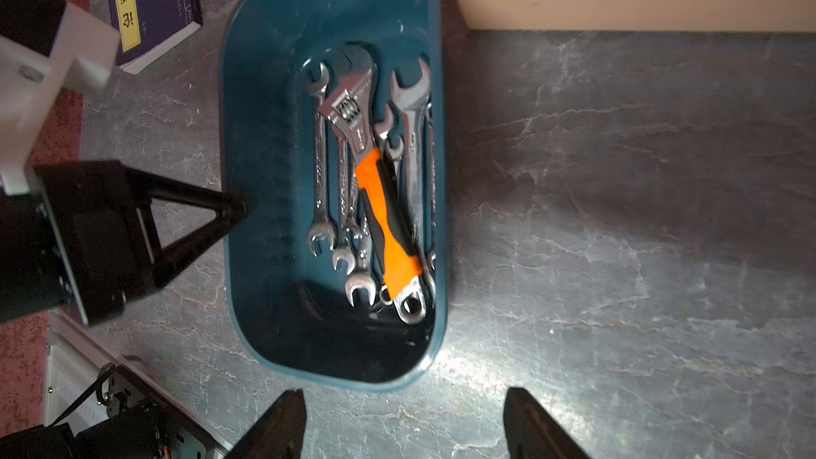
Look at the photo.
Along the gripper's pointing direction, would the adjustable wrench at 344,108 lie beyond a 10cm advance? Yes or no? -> Yes
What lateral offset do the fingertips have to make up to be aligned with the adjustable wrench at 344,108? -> Left by 4.7cm
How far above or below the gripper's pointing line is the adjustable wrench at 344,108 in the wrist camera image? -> Up by 6.7cm
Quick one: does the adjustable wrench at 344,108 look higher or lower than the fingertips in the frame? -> Higher
